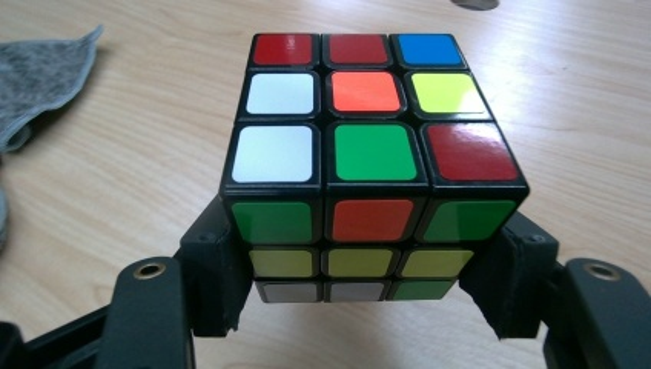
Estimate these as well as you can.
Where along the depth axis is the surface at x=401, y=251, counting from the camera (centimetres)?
7.9 cm.
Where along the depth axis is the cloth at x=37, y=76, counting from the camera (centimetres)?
24.4 cm.
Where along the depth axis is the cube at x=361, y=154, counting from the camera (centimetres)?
6.6 cm.
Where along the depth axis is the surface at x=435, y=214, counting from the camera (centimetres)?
6.7 cm.
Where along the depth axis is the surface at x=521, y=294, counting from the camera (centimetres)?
7.1 cm.
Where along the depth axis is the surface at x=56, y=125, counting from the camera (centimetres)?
22.8 cm.
